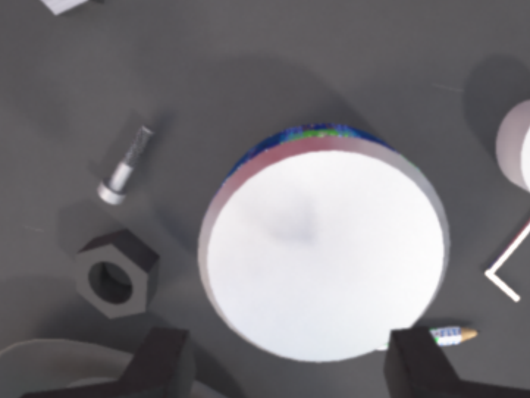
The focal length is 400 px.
Q: Are my fingertips within 7 inches of the nut at (107, 287)?
A: yes
Q: What's the planar correction from the current tool axis to the can (inches)? Just the number. Positive means left and up.
A: (-0.4, +0.7)
Q: Distance from the jaw tips to the can along the approach axis (inches)? Just the number.
A: 1.3
